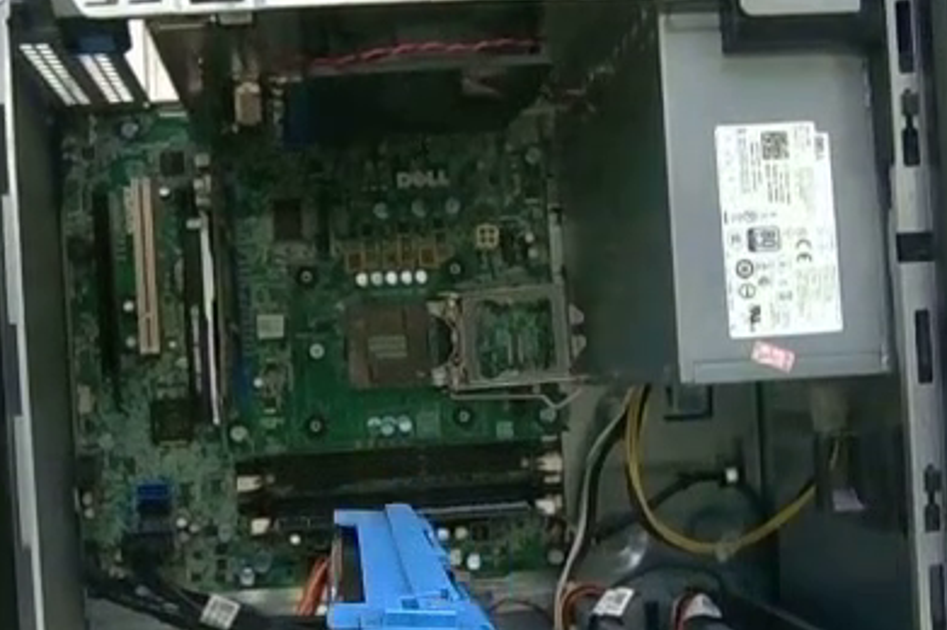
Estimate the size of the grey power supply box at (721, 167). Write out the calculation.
True size ~ 13.7 cm
Edge pixels: (712, 9), (735, 382)
Size in the image = sqrt((735 - 712)**2 + (382 - 9)**2) = 374 px
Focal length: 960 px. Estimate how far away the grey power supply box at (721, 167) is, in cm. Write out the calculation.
Depth = focal length * true size / size in the image = 960 * 13.7 / 374 = 35.2 cm
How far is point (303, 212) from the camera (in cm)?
48.5
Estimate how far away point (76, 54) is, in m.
0.36
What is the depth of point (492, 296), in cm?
48.3
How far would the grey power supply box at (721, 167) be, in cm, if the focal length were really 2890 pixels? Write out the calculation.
Depth = focal length * true size / size in the image = 2890 * 13.7 / 374 = 105.9 cm
